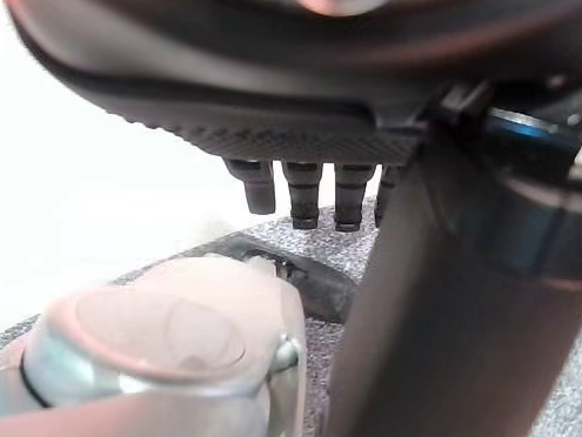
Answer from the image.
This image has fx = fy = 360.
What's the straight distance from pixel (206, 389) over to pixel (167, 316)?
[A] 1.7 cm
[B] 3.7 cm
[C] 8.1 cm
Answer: B
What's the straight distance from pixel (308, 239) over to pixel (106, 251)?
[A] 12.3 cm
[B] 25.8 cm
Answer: B
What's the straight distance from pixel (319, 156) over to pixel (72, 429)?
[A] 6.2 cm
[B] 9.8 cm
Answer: B
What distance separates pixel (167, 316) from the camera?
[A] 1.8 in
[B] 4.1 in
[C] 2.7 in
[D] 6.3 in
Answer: D
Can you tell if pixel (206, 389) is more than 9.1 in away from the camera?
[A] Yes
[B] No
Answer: B
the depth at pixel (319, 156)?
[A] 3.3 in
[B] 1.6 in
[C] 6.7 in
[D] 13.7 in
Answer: A
